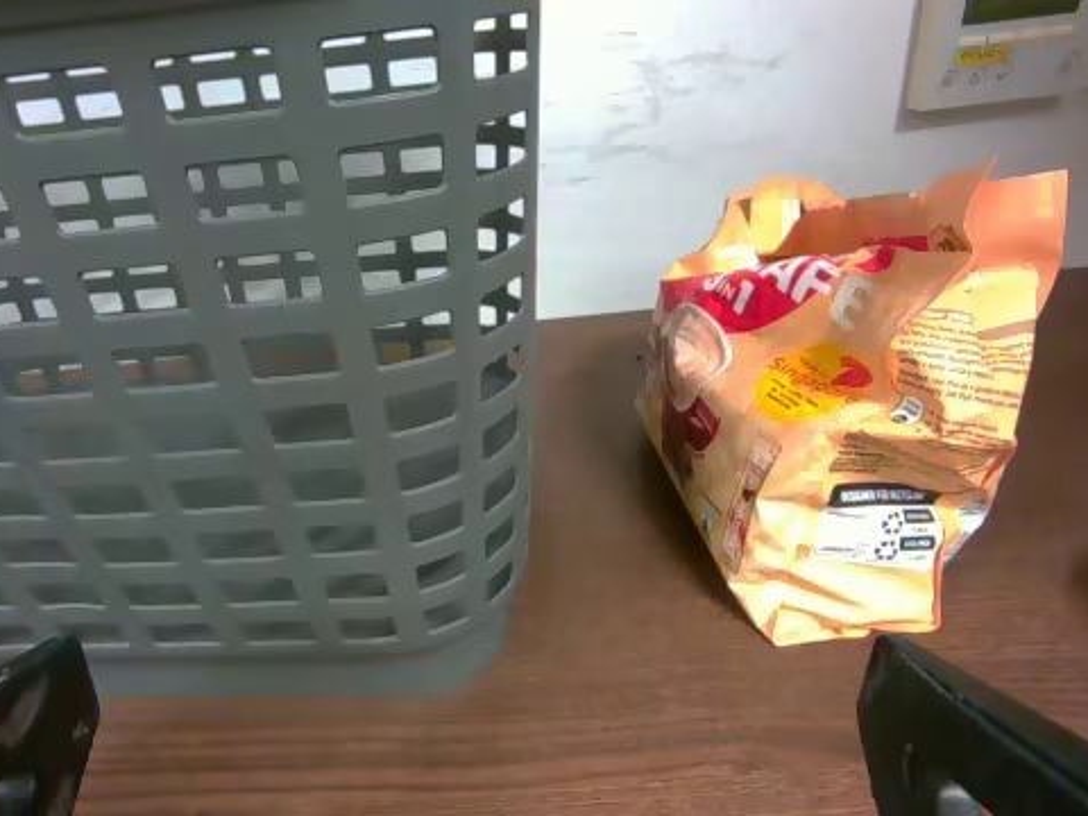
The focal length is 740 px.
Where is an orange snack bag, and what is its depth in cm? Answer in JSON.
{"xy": [844, 431], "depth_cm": 26.9}
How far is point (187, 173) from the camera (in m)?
0.174
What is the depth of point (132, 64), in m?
0.153
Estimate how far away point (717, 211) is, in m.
0.586
